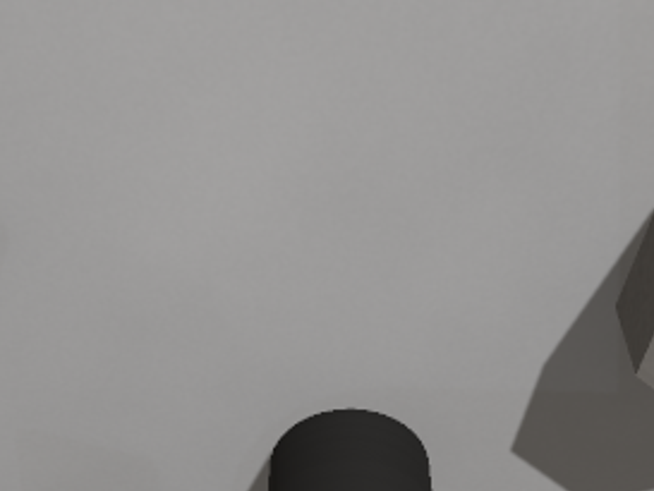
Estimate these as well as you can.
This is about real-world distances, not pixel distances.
straight-line distance point (504, 228) to point (286, 379): 0.035 meters
measured distance point (432, 34) to point (269, 456): 0.065 meters
farthest of point (149, 61) and point (269, 456): Point (269, 456)
